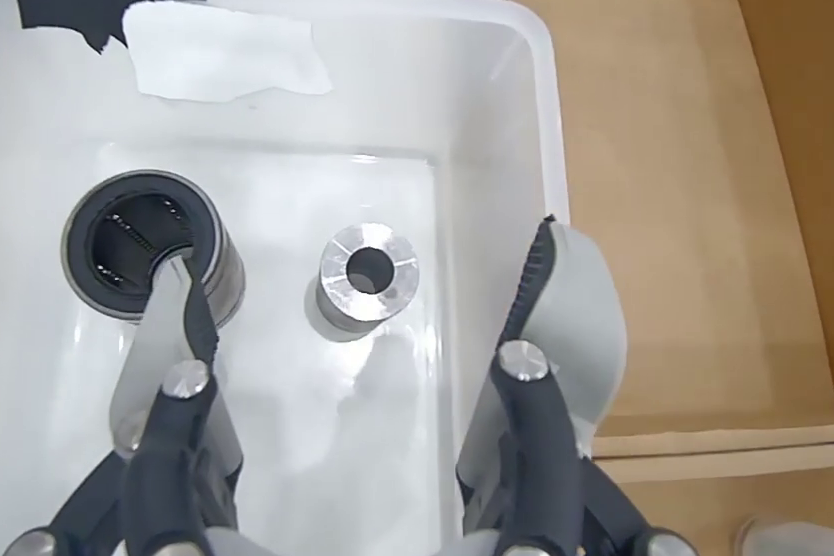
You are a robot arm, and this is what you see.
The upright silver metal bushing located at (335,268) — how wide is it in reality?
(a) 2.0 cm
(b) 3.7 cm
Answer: (b)
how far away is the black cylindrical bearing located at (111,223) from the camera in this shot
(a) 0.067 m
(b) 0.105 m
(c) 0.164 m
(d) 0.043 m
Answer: (c)
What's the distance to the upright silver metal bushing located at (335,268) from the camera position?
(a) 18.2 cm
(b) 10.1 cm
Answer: (a)
